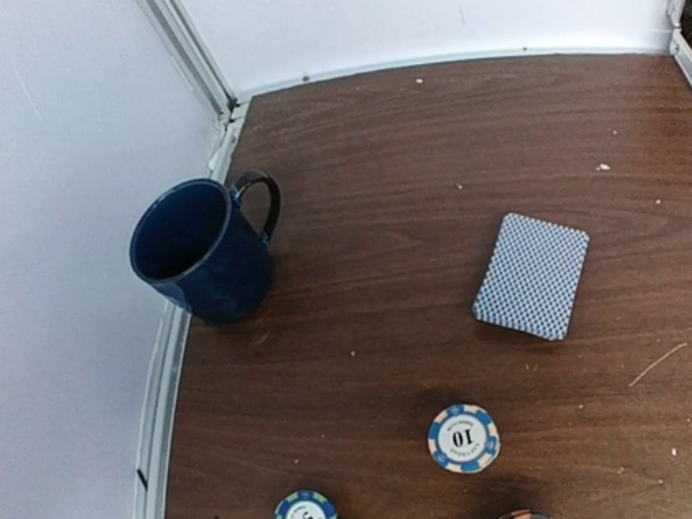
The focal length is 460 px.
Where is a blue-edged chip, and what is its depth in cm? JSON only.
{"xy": [463, 433], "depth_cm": 26.2}
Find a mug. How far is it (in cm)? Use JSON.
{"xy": [175, 257], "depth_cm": 34.2}
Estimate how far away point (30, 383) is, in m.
0.26
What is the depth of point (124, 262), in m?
0.37
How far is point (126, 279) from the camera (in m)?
0.37
